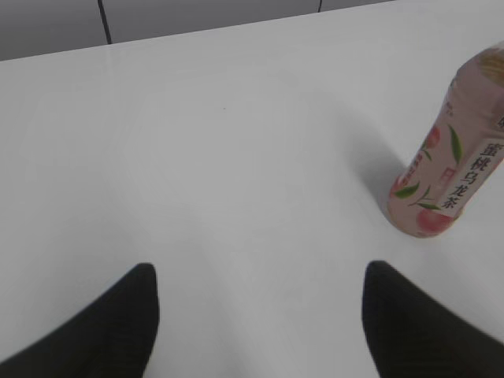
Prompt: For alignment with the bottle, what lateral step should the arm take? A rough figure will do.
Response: Right: 156 mm.

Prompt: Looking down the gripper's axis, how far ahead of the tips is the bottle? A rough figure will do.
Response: 188 mm.

